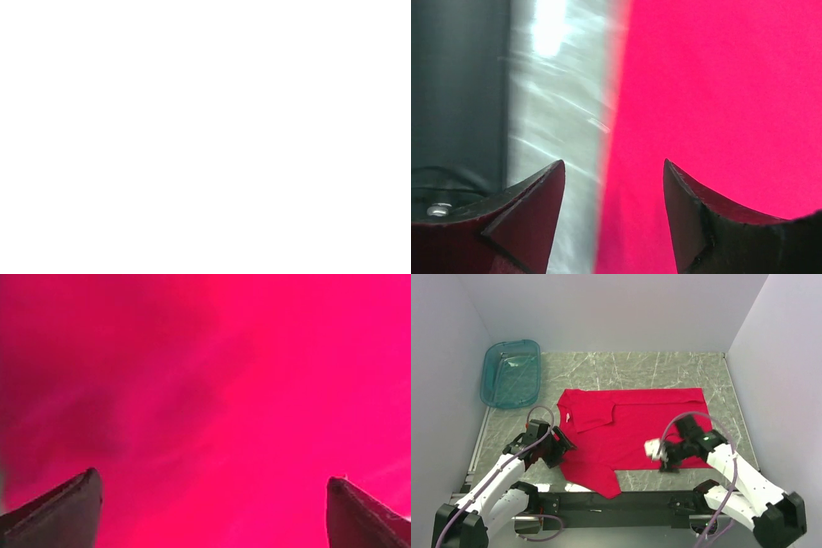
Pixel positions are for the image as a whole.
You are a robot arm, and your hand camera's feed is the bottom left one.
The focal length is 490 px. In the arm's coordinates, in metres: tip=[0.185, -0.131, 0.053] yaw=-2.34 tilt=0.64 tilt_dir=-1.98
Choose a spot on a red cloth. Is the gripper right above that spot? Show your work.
Red cloth: at (308, 351)
Spot straight below the gripper: (152, 418)
Offset right in the image ≈ 0.074 m
Offset up in the image ≈ 0.004 m
Image right, in the arm's axes = (cos(yaw), sin(yaw)) = (cos(-2.34), sin(-2.34)) = (-0.696, -0.718)
Image up, in the arm's axes = (-sin(yaw), cos(yaw)) = (0.718, -0.696)
Move = offset right * image right + offset up * image up = 0.074 * (-0.696, -0.718) + 0.004 * (0.718, -0.696) = (-0.049, -0.056) m
Target = tip + move = (0.185, -0.131) + (-0.049, -0.056) = (0.136, -0.187) m
Distance to move = sqrt((-0.049)^2 + (-0.056)^2) = 0.074 m
Lined up (within 0.02 m)? 0.074 >= 0.02, so no
